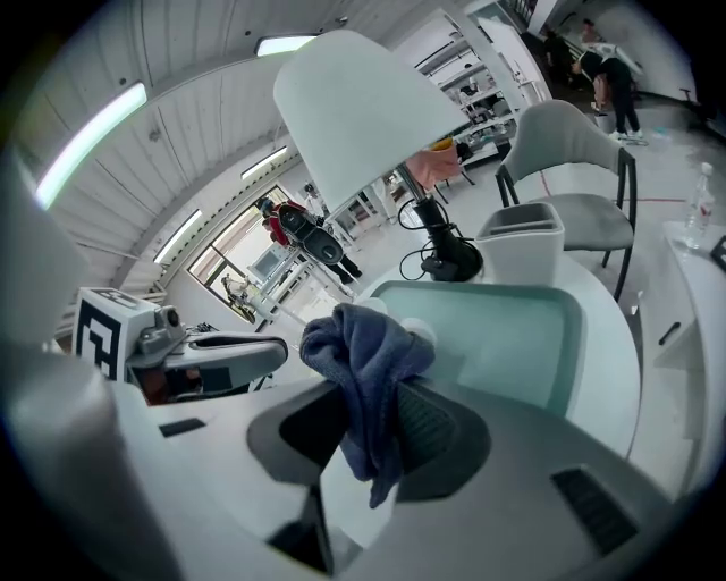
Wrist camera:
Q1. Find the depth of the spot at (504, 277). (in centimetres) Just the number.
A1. 17.4

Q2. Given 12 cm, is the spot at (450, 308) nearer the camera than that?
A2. No.

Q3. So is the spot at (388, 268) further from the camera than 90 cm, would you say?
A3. Yes.

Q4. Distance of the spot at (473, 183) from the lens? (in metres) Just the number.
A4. 1.866

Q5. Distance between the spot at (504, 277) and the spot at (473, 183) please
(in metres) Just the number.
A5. 2.539

